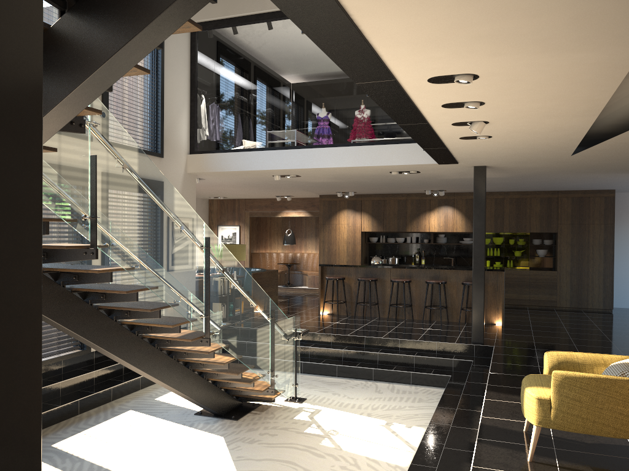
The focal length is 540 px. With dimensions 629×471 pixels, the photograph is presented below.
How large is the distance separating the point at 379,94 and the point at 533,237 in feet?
34.2

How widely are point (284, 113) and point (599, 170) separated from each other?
2576 centimetres

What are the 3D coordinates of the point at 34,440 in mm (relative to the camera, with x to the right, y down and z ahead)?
(-498, 353, 970)

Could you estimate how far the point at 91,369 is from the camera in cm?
716

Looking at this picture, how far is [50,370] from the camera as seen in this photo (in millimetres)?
6757

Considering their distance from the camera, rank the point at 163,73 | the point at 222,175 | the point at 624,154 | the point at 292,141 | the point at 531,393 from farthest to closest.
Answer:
the point at 292,141 → the point at 222,175 → the point at 163,73 → the point at 624,154 → the point at 531,393

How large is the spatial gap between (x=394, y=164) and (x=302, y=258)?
28.5 feet

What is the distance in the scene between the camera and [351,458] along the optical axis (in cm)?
527

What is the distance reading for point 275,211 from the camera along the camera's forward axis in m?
15.7

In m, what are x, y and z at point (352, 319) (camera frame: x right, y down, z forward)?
(0.73, 1.48, 10.49)

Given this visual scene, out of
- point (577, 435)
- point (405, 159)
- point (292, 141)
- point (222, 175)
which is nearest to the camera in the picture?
point (577, 435)

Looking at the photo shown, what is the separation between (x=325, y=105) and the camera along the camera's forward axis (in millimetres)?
33385

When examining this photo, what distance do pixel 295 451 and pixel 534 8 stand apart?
4443mm

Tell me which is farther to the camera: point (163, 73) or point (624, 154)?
point (163, 73)

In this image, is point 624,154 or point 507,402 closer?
point 507,402

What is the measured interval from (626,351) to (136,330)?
6709mm

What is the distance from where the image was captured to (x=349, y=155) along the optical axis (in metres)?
8.50

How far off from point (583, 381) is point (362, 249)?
34.0ft

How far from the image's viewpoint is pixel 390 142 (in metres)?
8.35

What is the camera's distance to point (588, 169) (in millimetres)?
8555

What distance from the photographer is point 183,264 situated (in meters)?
4.74

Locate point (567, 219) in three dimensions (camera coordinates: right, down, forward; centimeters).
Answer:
(571, -52, 1227)

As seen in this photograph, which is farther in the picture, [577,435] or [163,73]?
[163,73]
